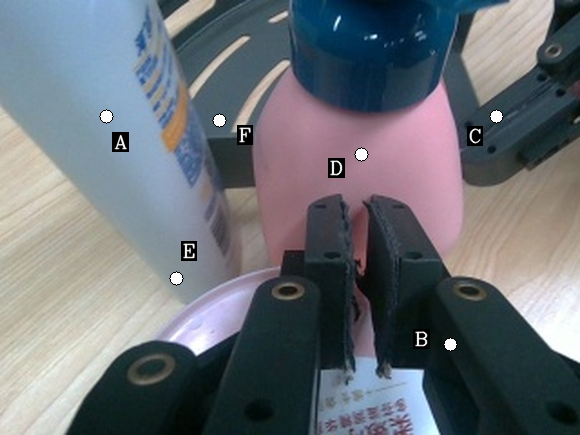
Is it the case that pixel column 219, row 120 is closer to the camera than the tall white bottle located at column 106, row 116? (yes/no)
No
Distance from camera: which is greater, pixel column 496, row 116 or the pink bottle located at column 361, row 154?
Of pixel column 496, row 116 and the pink bottle located at column 361, row 154, the more distant from the viewpoint is pixel column 496, row 116.
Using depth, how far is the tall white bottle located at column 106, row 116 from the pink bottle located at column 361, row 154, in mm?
The segment joining the tall white bottle located at column 106, row 116 and the pink bottle located at column 361, row 154 has a length of 60 millimeters.
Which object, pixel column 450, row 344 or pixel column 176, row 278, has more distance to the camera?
Of pixel column 450, row 344 and pixel column 176, row 278, the more distant from the viewpoint is pixel column 176, row 278.
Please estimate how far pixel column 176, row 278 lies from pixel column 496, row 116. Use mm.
The real-world distance between pixel column 176, row 278 and pixel column 496, row 116 is approximately 133 millimeters.
